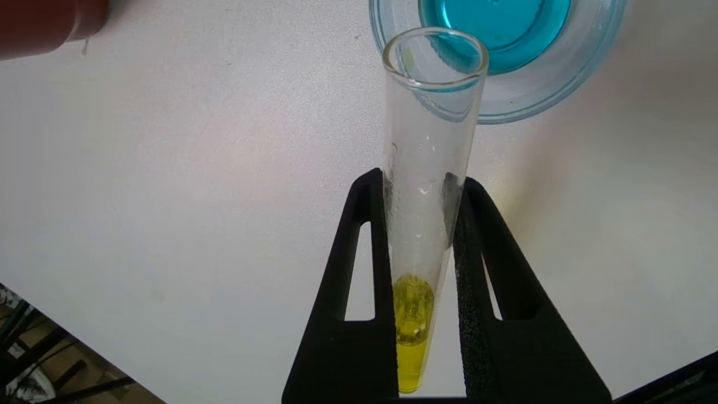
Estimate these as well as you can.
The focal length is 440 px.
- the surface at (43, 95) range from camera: 29 centimeters.
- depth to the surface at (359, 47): 21 centimeters.
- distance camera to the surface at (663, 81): 18 centimeters.
